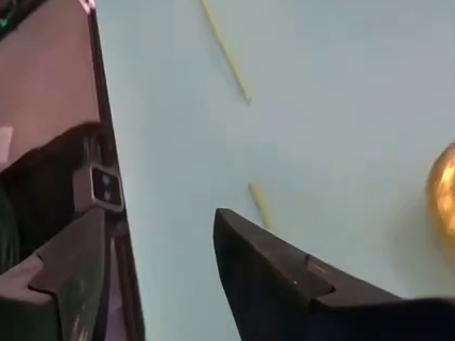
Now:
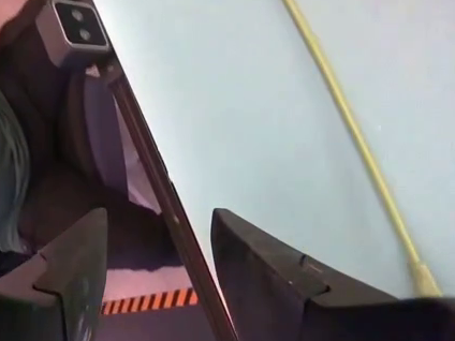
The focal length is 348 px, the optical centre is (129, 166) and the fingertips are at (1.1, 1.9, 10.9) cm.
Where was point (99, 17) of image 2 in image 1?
[121, 184]
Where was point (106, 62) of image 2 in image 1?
[117, 219]
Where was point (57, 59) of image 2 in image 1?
[80, 206]
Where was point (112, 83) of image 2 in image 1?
[118, 236]
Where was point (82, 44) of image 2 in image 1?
[103, 201]
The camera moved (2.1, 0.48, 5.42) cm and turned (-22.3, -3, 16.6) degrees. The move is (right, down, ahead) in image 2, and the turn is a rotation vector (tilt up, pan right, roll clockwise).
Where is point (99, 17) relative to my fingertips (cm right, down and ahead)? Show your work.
In image 1: (121, 184)
Lens distortion: small
Corrected for the turn = (121, 184) rotated by (22.3, 3, -16.6) degrees = (125, 45)
Parallax in y = 45 - 17 = 28 px
Pixels from centre = 45 - 166 = -121 px
Depth = (focal length * move down - pixels from centre * move ahead) / parallax = (348 * 0.48 - (-121) * 5.42) / 28 = (167.04 - (-655.82)) / 28 = 822.86 / 28 = 29.4 cm
Right of the camera = (x - centre x) * depth / focal length = (99 - 129) * 29.4 / 348 = -2.5 cm
Down from the camera = (y - centre y) * depth / focal length = (17 - 166) * 29.4 / 348 = -12.6 cm
Offset = (right, down, depth) - fingertips = (-2.5, -12.6, 29.4) - (1.1, 1.9, 10.9) = (-3.6, -14.5, 18.5) cm
Between the fingers? no
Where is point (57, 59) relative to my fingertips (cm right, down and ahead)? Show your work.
In image 1: (80, 206)
Lens distortion: small
Corrected for the turn = (80, 206) rotated by (22.3, 3, -16.6) degrees = (91, 80)
Parallax in x = 91 - 57 = 34 px
Pixels from centre = 91 - 129 = -38 px
Depth = (focal length * move right - pixels from centre * move ahead) / parallax = (348 * 2.1 - (-38) * 5.42) / 34 = (730.8 - (-205.96)) / 34 = 936.76 / 34 = 27.6 cm
Right of the camera = (x - centre x) * depth / focal length = (57 - 129) * 27.6 / 348 = -5.7 cm
Down from the camera = (y - centre y) * depth / focal length = (59 - 166) * 27.6 / 348 = -8.5 cm
Offset = (right, down, depth) - fingertips = (-5.7, -8.5, 27.6) - (1.1, 1.9, 10.9) = (-6.8, -10.4, 16.7) cm
Between the fingers? no
